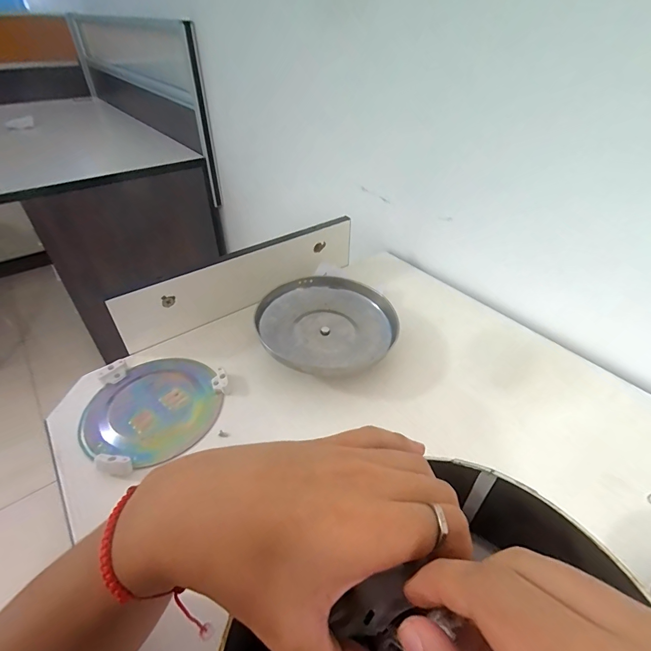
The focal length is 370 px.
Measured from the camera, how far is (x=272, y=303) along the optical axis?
0.53m

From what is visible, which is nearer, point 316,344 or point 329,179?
point 316,344

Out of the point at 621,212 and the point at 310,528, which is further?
the point at 621,212

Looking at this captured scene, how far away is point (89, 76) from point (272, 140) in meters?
1.58

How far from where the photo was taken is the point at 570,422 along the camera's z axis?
434 millimetres

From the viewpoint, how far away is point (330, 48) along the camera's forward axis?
1188 millimetres

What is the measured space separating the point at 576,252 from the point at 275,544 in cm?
114.1

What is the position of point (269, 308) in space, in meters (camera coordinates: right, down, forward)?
(-0.080, -0.024, 0.523)

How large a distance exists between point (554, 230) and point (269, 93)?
0.94 metres

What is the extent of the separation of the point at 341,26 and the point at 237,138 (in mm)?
440

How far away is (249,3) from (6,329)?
1420 millimetres

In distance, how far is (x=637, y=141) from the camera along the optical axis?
84.1 centimetres

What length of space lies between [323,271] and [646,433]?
1.536 ft

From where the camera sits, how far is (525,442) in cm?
41.6

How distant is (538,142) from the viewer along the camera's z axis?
0.98 meters

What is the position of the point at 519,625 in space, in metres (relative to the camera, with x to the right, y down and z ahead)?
(0.053, 0.082, 0.101)

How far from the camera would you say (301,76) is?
1214mm

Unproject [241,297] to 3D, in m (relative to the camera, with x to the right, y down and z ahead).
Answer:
(-0.130, -0.043, 0.568)

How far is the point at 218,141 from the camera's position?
115.1cm

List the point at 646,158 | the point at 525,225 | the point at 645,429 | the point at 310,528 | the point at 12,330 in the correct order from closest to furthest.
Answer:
1. the point at 310,528
2. the point at 645,429
3. the point at 646,158
4. the point at 525,225
5. the point at 12,330

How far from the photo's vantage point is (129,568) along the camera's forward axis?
163mm

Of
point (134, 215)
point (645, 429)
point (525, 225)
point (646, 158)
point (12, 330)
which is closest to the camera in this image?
point (645, 429)

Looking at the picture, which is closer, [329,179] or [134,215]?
[134,215]
